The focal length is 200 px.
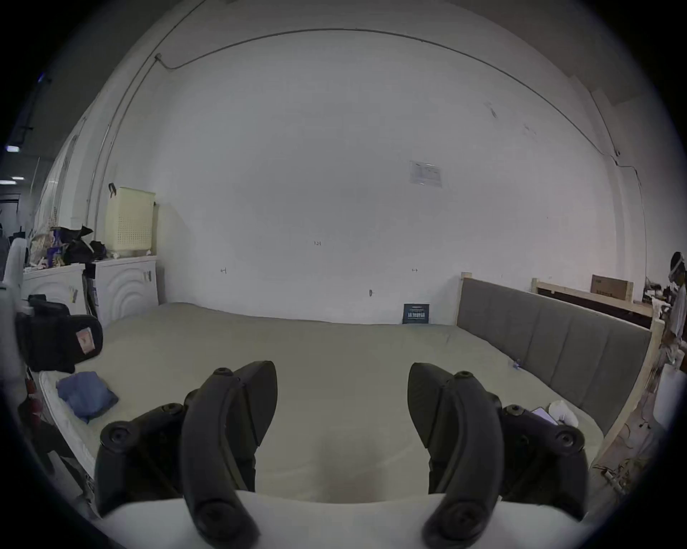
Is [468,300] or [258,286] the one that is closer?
[468,300]

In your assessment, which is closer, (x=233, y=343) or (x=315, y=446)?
(x=315, y=446)

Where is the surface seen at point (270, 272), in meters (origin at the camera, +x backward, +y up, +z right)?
(-1.209, 0.013, -0.454)

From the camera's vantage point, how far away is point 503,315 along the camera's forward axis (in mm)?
722

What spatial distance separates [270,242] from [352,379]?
931mm

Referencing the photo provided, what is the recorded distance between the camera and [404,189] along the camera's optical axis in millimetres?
1170

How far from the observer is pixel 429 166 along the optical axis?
1150 mm

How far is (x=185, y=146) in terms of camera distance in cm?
110.3

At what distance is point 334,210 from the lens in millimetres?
1181

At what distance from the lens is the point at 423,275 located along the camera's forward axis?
1221 millimetres

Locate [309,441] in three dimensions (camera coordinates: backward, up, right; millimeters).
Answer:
(-349, -371, -75)

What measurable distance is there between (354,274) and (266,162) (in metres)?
0.931

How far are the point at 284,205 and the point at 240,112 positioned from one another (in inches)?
36.48

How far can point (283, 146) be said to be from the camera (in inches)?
44.56

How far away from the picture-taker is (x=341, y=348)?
2.793ft

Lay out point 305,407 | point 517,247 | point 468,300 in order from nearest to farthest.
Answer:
point 305,407 < point 468,300 < point 517,247

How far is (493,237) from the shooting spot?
1182 millimetres

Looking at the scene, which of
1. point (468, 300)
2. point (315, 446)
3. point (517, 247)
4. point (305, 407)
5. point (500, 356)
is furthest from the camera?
point (517, 247)

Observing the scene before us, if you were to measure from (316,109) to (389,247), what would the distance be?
1100 millimetres

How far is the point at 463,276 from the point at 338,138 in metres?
1.208

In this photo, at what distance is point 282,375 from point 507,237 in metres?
1.647

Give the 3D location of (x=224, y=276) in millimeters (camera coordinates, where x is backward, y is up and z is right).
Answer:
(-1210, -8, -795)

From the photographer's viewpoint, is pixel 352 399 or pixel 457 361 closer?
pixel 352 399
